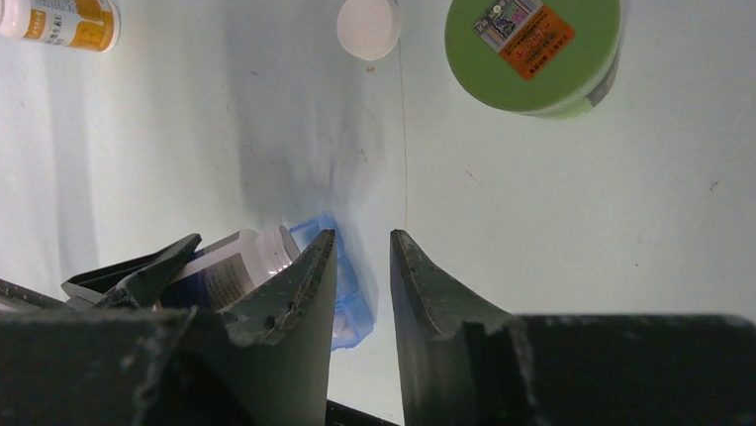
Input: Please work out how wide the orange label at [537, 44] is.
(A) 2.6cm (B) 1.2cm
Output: (B) 1.2cm
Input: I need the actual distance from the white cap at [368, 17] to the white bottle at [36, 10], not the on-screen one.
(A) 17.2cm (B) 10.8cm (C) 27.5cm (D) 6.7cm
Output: (C) 27.5cm
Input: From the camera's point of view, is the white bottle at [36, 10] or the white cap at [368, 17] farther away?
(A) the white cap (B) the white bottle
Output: (B) the white bottle
